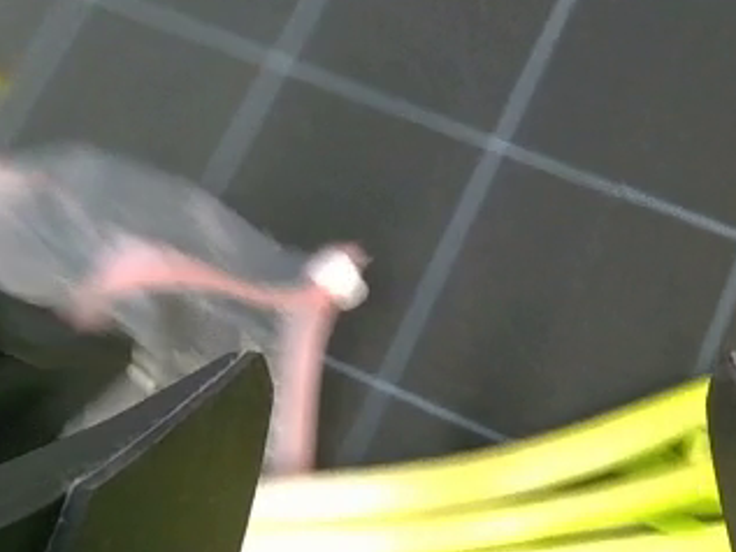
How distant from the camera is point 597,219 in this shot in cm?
35.3

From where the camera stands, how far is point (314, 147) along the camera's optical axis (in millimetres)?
390

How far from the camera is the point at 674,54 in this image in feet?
1.188

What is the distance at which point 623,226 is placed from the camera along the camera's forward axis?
35.0cm

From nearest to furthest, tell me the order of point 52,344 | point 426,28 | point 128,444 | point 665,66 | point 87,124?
1. point 128,444
2. point 52,344
3. point 665,66
4. point 426,28
5. point 87,124

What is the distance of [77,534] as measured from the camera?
90 millimetres

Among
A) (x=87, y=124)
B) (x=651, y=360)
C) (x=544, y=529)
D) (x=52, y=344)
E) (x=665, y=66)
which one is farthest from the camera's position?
(x=87, y=124)

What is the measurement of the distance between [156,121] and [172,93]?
14 mm

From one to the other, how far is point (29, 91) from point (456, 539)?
0.910ft

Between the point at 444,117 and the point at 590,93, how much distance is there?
0.062 metres

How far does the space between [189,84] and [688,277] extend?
0.230 metres

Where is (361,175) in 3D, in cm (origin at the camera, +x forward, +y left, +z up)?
(38.2, 0.2, 4.2)

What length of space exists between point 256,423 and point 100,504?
0.047m

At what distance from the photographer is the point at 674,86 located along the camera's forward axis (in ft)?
1.177

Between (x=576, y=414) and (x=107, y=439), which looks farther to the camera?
(x=576, y=414)

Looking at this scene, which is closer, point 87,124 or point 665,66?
point 665,66

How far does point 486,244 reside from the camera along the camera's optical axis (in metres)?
0.362

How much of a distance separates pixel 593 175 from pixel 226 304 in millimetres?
152

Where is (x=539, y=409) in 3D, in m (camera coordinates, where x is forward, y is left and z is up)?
(0.340, -0.066, -0.051)

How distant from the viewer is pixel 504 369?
0.347m

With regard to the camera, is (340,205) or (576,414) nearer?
(576,414)

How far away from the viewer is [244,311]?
354mm

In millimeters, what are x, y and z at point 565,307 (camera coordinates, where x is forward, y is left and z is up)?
(347, -77, -12)
